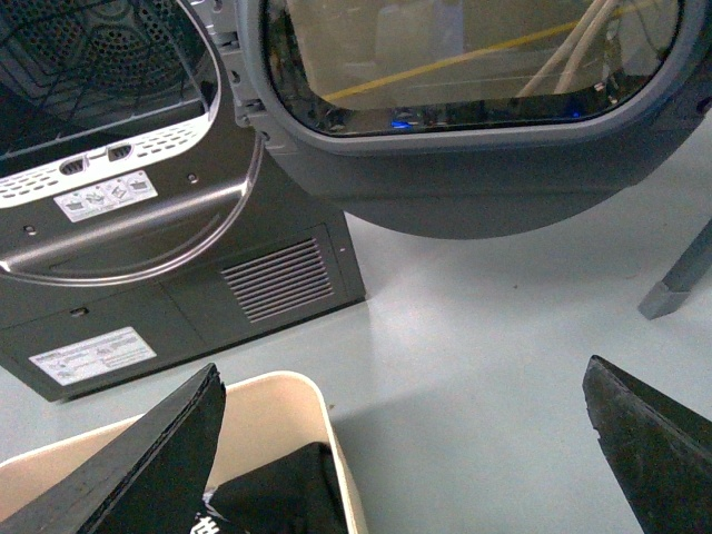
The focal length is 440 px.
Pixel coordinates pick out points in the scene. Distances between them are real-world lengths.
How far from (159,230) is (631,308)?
2.331 ft

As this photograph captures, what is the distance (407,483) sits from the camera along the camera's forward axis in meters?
0.564

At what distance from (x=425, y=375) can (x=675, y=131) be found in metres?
0.442

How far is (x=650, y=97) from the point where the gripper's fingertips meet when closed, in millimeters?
355

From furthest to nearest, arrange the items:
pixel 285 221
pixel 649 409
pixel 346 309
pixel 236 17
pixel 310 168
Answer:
pixel 346 309, pixel 285 221, pixel 310 168, pixel 236 17, pixel 649 409

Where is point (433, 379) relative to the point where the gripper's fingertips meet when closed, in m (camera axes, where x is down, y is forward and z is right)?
(0.139, 0.565, 0.107)

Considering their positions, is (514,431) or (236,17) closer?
(236,17)

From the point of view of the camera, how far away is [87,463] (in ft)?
0.222

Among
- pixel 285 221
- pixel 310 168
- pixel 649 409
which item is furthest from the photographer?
pixel 285 221

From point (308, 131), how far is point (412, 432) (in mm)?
421

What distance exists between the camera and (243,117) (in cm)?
52.9

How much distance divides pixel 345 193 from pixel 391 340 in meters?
0.304

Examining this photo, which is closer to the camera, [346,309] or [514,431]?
[514,431]

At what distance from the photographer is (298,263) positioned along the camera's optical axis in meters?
0.687

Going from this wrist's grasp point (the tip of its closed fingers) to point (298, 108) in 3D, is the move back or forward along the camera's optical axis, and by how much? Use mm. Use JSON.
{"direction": "forward", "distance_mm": 323}

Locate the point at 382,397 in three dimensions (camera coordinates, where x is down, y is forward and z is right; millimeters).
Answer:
(187, 660, 38)

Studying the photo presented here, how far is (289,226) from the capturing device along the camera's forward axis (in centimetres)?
63.9

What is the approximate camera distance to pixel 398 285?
0.814m

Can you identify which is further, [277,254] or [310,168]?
[277,254]

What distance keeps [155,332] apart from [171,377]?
0.106 metres

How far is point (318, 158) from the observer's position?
47.3 cm

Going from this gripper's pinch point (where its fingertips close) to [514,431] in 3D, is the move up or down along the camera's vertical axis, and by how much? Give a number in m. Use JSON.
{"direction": "down", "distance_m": 0.189}

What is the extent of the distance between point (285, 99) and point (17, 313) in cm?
50.8

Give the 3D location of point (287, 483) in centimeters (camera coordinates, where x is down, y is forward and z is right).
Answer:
(23.9, 49.9, -7.8)

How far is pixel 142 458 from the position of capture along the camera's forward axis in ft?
0.222

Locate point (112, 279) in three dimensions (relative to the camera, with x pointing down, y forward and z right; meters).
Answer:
(0.010, 0.620, -0.343)

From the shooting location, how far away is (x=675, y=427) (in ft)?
0.241
